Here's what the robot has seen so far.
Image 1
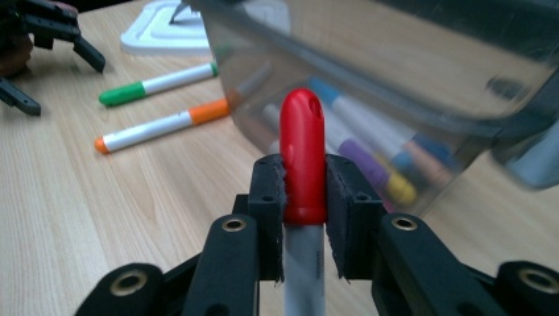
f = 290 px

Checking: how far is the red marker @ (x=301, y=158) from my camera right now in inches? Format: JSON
{"estimate_in": 3.7}

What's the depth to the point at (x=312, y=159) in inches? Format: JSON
{"estimate_in": 3.7}

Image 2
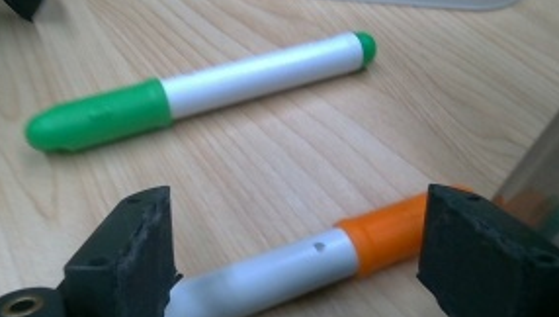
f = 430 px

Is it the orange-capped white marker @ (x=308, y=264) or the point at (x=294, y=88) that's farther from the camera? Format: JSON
{"estimate": "point at (x=294, y=88)"}

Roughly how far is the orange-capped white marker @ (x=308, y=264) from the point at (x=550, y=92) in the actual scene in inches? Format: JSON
{"estimate_in": 5.6}

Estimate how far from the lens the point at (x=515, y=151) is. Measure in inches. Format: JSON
{"estimate_in": 6.5}

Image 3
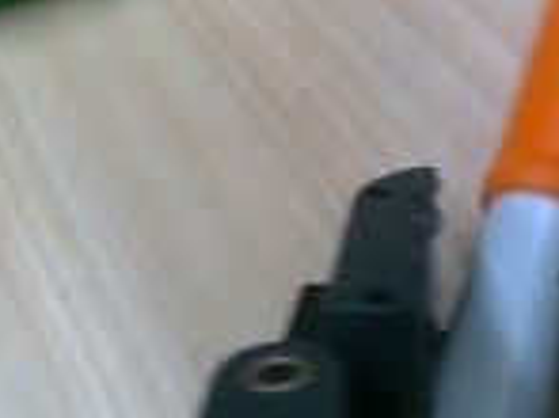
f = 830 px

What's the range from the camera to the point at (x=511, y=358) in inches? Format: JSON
{"estimate_in": 3.1}

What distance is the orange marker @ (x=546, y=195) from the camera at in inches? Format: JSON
{"estimate_in": 3.4}

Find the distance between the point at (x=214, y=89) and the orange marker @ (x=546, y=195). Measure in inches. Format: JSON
{"estimate_in": 2.5}

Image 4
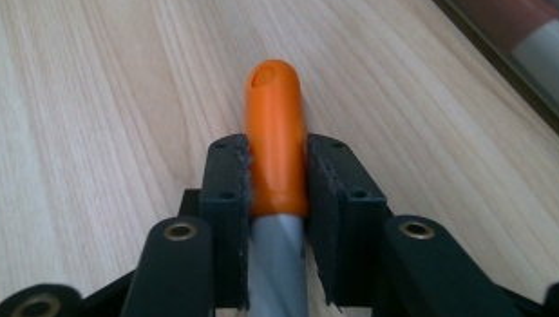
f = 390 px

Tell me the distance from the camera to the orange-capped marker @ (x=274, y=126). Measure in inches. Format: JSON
{"estimate_in": 3.7}

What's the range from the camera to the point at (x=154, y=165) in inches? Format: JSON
{"estimate_in": 4.5}

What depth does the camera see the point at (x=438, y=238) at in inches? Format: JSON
{"estimate_in": 2.7}

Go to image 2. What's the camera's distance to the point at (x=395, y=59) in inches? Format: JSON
{"estimate_in": 7.6}

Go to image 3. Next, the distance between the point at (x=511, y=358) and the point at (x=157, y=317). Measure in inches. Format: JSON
{"estimate_in": 2.2}

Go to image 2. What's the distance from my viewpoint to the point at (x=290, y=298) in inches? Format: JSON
{"estimate_in": 4.6}

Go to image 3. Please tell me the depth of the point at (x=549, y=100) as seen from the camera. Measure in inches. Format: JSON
{"estimate_in": 3.6}

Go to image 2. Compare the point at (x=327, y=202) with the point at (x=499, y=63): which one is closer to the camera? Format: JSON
{"estimate": "point at (x=327, y=202)"}

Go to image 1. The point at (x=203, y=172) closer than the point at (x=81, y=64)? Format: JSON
{"estimate": true}

